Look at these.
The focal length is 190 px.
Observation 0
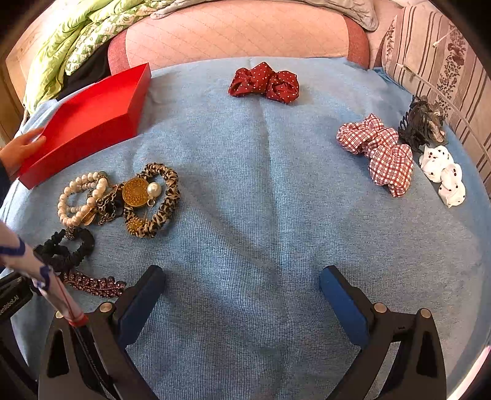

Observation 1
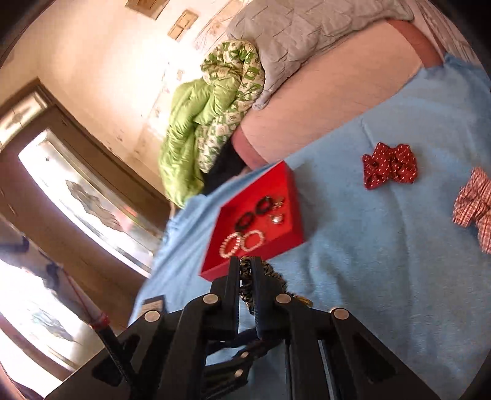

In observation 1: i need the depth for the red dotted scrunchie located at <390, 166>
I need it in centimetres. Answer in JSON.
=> {"value_cm": 18.6}
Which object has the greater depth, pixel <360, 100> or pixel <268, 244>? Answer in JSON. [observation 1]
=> {"value": "pixel <360, 100>"}
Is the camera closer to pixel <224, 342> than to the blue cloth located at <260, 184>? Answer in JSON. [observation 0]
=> {"value": true}
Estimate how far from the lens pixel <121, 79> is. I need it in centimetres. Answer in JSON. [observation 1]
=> {"value_cm": 76.3}
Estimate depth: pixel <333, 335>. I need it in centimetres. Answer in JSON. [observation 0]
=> {"value_cm": 8.2}
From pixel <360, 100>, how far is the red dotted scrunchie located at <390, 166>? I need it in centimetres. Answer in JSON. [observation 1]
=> {"value_cm": 31.2}
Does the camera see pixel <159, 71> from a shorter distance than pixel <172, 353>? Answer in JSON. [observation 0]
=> {"value": false}
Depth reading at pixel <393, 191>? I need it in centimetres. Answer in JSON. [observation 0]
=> {"value_cm": 12.5}
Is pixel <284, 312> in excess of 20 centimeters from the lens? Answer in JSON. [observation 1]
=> {"value": false}
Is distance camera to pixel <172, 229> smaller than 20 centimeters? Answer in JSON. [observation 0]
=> {"value": true}
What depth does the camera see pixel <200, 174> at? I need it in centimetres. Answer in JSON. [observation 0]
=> {"value_cm": 14.6}
